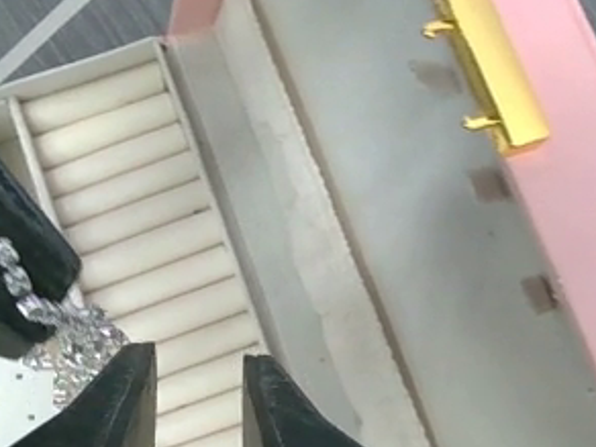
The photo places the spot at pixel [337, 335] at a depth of 27.9 cm.
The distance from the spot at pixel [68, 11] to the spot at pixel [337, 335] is 14.7 cm.
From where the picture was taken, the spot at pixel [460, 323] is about 20.9 cm away.
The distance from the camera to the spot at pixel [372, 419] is 27.2 cm.
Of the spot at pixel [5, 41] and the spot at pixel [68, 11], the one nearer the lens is the spot at pixel [68, 11].
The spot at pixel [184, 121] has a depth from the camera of 31.4 cm.
